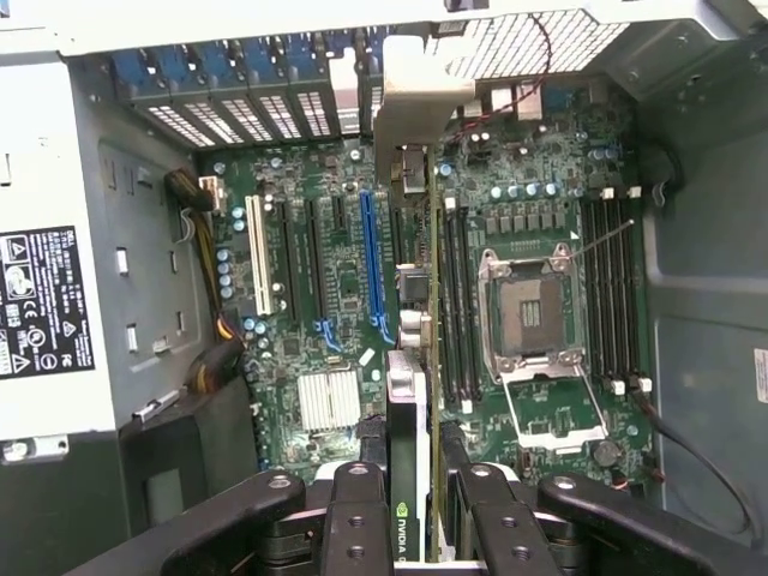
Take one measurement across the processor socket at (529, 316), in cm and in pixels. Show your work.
Actual span ≈ 8.6 cm
Endpoints: (525, 260), (535, 374)
Span in pixels = √((535 - 525)² + (374 - 260)²) = 114 px
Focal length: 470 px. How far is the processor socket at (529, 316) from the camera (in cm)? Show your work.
Distance from the camera = focal length × actual span / span in pixels = 470 × 8.6 / 114 = 35.5 cm
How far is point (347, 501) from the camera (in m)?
0.093
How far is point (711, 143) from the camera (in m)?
0.284
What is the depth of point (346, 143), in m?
0.350
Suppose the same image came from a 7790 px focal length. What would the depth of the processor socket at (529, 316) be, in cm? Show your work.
Distance from the camera = focal length × actual span / span in pixels = 7790 × 8.6 / 114 = 587.7 cm
